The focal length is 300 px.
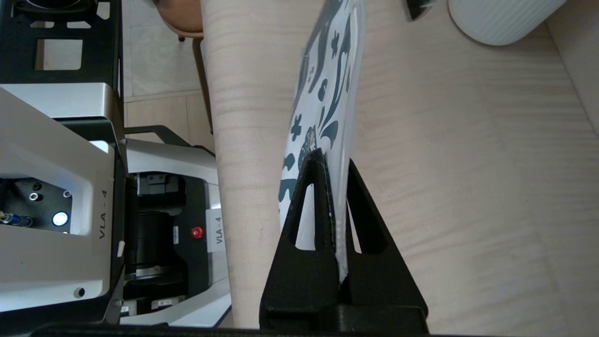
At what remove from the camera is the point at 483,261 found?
23.8 cm

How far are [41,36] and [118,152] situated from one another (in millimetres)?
210

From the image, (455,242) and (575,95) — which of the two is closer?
(455,242)

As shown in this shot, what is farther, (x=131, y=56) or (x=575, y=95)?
(x=131, y=56)

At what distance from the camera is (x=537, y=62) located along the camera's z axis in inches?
12.18

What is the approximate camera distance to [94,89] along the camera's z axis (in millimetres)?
418

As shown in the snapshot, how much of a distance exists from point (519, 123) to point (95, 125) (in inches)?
20.13

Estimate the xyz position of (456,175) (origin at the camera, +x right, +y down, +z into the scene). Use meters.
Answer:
(0.132, 0.004, 0.262)

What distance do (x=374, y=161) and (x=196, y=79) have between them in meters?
1.15

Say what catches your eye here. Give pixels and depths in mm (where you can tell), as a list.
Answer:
- bag [327,79]
- mug [501,18]: 277 mm

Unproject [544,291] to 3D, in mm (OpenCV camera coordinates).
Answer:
(188, 94, 234)

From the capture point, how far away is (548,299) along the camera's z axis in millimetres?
232

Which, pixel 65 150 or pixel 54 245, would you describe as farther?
pixel 65 150

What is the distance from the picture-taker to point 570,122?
0.29 m

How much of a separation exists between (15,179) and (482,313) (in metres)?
0.55

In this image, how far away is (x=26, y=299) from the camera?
1.086ft

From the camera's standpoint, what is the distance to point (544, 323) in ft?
0.74

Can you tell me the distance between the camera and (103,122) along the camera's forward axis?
41.5 cm
